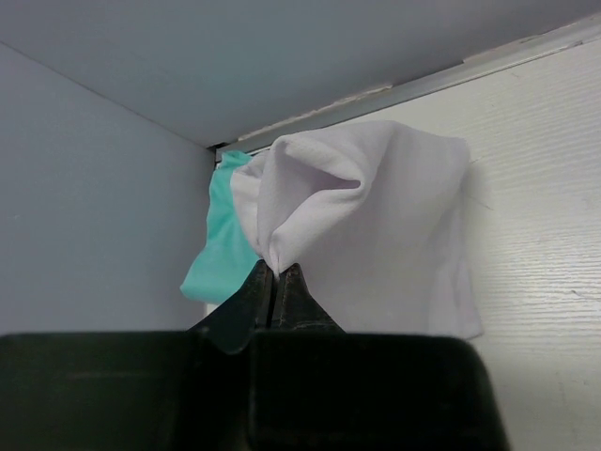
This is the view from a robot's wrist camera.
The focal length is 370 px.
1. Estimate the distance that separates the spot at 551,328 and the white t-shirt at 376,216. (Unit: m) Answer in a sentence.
The estimated distance from the white t-shirt at 376,216 to the spot at 551,328 is 0.174 m.
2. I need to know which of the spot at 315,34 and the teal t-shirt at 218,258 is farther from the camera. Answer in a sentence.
In this photo, of the spot at 315,34 and the teal t-shirt at 218,258, the more distant one is the teal t-shirt at 218,258.
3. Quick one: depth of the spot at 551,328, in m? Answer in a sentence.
The camera is separated from the spot at 551,328 by 0.268 m.
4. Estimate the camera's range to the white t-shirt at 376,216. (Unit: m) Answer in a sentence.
From where the picture was taken, the white t-shirt at 376,216 is about 0.209 m away.
